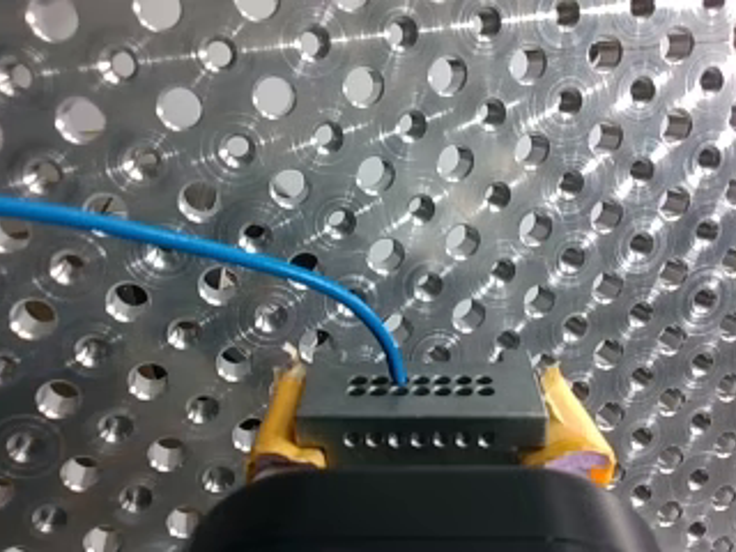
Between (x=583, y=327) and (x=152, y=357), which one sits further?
(x=583, y=327)

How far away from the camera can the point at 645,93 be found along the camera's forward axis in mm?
173

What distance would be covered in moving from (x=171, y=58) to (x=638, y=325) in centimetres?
13.8

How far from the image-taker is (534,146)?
171 mm

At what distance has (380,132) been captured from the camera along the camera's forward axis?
162 mm

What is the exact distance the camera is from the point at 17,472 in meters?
0.17

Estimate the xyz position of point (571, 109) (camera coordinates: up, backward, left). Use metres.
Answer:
(0.041, -0.170, -0.050)

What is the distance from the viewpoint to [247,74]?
15.3cm

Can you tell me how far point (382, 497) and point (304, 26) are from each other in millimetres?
108

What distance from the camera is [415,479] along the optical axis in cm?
8.5

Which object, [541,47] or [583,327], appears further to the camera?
[583,327]

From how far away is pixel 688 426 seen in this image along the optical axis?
8.07 inches

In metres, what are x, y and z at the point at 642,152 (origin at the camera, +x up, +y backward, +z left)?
(0.032, -0.177, -0.071)

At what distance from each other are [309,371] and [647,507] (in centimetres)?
13.7

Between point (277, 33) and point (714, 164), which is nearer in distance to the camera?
point (277, 33)

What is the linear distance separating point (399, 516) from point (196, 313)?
0.322 ft

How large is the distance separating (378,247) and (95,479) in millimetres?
89

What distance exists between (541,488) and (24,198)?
0.12m

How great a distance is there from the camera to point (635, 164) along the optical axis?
0.18 m

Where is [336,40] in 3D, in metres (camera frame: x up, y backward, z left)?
(0.052, -0.155, 0.007)

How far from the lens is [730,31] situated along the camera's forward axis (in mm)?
172
